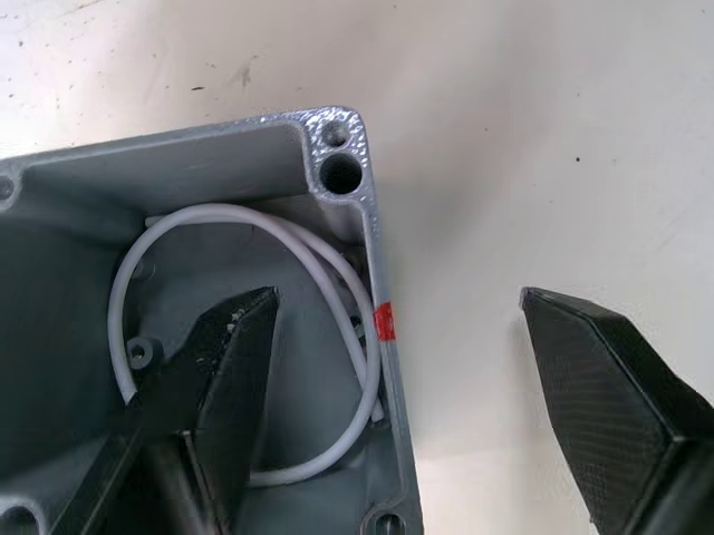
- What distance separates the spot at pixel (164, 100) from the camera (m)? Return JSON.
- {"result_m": 0.122}
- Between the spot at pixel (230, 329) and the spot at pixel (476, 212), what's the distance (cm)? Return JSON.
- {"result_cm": 6.9}
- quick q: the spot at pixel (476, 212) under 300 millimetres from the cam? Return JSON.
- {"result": true}
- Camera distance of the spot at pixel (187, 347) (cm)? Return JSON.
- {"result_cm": 7.2}
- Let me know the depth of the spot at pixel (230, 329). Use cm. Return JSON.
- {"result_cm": 7.8}
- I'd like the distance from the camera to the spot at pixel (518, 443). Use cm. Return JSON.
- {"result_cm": 10.8}
